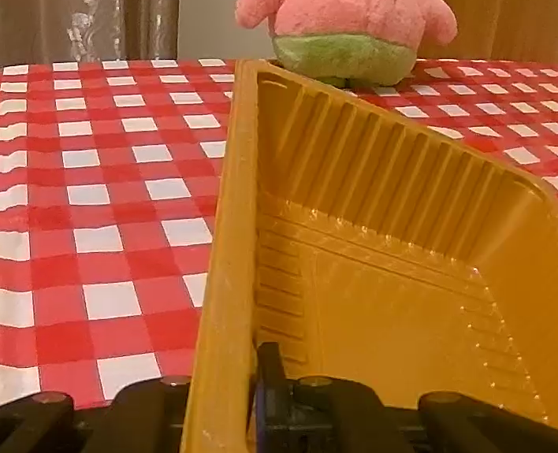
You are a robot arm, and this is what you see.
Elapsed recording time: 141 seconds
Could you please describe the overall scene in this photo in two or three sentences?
A yellow-orange plastic container with ribbed sides sits on a red and white checked cloth, and a pink and green plush toy is partly visible behind it. Dark gripper parts show along the bottom edge of the picture.
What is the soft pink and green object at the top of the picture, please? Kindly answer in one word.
Plush
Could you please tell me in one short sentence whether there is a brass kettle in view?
No, there is no brass kettle in view.
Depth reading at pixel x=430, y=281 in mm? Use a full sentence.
Measured from the camera, pixel x=430, y=281 is 313 millimetres away.
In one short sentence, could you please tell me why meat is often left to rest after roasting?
Resting helps the meat keep its juices when it is cut.
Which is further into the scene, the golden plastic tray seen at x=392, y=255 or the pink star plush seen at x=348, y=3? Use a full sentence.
Of the golden plastic tray seen at x=392, y=255 and the pink star plush seen at x=348, y=3, the one farther from the camera is the pink star plush.
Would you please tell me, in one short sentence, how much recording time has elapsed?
The elapsed recording time is 141 seconds.
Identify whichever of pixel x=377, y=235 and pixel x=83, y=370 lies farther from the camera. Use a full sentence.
Checking pixel x=377, y=235 against pixel x=83, y=370, the farther from the camera turns out to be pixel x=377, y=235.
